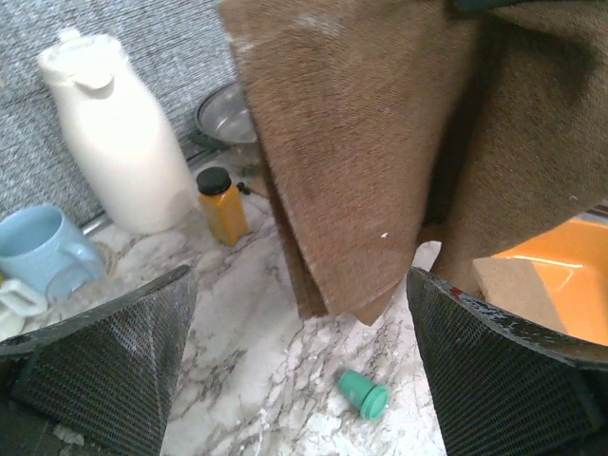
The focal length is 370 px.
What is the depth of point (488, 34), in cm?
16.0
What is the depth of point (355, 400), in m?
0.35
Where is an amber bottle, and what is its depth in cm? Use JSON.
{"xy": [223, 203], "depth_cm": 47.2}
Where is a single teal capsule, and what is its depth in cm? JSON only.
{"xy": [363, 393], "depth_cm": 35.0}
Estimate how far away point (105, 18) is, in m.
0.51
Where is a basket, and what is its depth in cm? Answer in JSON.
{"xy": [560, 275], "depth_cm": 45.2}
